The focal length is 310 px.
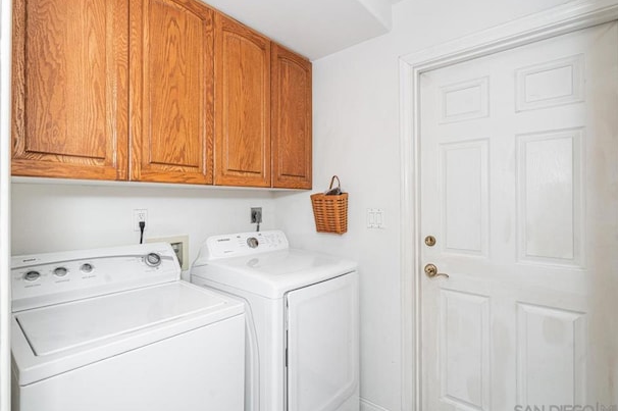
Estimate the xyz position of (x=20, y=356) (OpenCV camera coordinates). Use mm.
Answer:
(-767, 402, 833)

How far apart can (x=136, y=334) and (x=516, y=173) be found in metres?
1.67

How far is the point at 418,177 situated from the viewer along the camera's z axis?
1.72 m

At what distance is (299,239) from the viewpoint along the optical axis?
2208 mm

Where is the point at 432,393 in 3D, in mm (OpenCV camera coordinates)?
(676, 1023, 1700)

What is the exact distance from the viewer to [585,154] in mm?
1296

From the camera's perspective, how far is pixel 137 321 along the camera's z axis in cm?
106

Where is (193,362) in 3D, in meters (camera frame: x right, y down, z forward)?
(-0.40, 0.55, 1.09)

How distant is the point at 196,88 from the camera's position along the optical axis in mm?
1479

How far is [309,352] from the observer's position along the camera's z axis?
1436 mm

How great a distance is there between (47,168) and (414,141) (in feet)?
5.29

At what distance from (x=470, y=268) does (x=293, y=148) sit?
122cm

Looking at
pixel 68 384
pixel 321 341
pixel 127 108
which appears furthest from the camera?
pixel 321 341

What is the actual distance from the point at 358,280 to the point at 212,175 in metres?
1.00

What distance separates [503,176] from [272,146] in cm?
122

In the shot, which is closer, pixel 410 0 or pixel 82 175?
pixel 82 175

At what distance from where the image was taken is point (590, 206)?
129 centimetres

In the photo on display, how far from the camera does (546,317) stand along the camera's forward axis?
4.54ft

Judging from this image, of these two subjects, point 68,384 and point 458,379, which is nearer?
point 68,384

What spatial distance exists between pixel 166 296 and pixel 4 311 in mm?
774

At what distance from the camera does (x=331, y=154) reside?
2020mm

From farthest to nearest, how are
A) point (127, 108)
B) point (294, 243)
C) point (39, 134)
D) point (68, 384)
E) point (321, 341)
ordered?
point (294, 243)
point (321, 341)
point (127, 108)
point (39, 134)
point (68, 384)
